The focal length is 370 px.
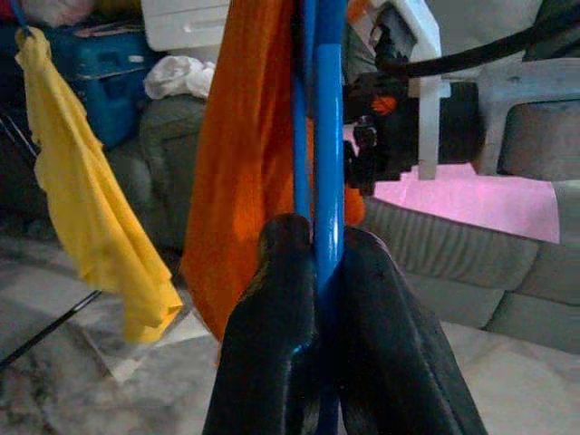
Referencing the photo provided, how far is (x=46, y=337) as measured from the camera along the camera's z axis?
94.7 cm

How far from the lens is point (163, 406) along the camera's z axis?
812 mm

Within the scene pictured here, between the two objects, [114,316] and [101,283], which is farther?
[114,316]

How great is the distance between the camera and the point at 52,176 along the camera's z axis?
1.938 feet

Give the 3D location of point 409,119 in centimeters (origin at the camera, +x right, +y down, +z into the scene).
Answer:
(6.5, -5.5, 20.2)

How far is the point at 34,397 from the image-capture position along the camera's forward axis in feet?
2.733

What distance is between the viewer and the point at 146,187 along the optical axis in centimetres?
100.1

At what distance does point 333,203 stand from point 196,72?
933mm

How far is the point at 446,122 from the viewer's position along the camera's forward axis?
0.644 feet

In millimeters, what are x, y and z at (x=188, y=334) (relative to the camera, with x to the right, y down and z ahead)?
(-272, 308, 954)

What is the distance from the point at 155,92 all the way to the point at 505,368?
1122 mm

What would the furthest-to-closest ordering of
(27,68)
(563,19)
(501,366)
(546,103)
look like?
1. (501,366)
2. (27,68)
3. (546,103)
4. (563,19)

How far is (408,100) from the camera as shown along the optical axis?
0.197m

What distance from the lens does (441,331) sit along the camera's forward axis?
64mm

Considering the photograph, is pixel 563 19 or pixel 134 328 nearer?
pixel 563 19

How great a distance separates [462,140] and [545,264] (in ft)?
2.404

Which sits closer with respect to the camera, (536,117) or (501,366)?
(536,117)

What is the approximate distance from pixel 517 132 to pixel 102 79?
3.181 feet

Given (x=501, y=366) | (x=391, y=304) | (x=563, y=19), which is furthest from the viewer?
(x=501, y=366)

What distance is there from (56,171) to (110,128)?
0.399 meters

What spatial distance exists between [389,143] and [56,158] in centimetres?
56.5

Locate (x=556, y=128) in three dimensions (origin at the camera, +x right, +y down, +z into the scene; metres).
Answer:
(0.121, -0.041, 0.165)

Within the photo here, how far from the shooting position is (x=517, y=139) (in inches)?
7.15
